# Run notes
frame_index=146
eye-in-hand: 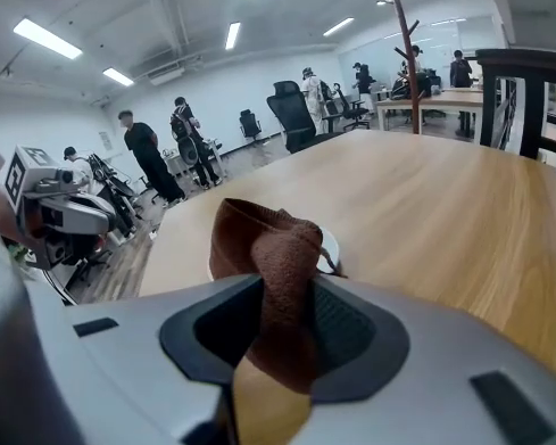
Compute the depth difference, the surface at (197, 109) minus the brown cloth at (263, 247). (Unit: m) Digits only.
3.96

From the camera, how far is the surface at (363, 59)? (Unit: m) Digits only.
3.66

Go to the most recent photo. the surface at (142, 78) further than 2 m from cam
Yes

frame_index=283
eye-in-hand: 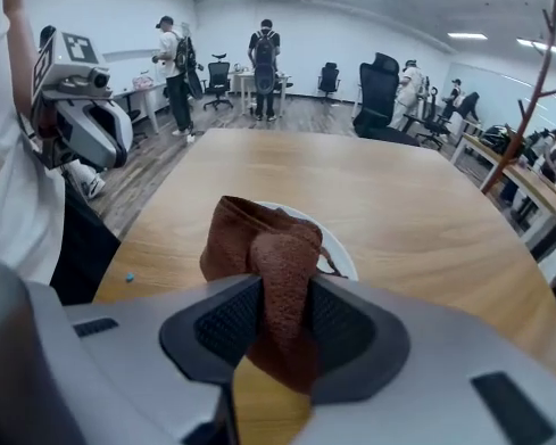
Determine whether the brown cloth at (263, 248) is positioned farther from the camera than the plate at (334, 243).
No

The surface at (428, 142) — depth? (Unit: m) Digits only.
2.77

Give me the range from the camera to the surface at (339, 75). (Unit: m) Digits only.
3.55

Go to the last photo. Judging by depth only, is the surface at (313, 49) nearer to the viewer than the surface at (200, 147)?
No

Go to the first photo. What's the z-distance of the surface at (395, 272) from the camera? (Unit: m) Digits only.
0.17

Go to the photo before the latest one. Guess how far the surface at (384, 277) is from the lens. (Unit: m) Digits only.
0.17

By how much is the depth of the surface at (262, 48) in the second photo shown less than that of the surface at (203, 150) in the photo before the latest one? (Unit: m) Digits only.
1.13

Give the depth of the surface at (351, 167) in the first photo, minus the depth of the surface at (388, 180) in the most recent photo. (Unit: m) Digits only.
0.07

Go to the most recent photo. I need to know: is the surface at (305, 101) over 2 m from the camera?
Yes

